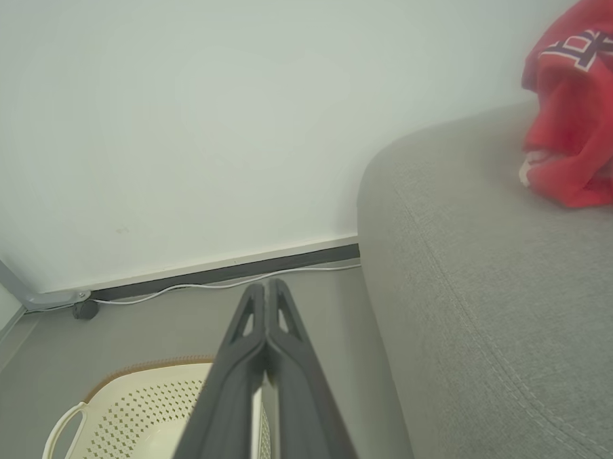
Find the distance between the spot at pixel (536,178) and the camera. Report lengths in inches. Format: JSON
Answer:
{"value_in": 12.5}
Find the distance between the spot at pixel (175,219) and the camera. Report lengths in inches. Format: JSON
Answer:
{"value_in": 31.9}
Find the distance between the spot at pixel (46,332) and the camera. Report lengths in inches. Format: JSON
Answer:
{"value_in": 33.8}
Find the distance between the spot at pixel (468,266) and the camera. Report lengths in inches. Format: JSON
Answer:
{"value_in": 11.9}
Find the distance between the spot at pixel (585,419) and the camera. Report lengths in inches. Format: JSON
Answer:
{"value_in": 7.5}
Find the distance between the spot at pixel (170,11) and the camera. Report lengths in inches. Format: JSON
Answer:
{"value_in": 22.8}
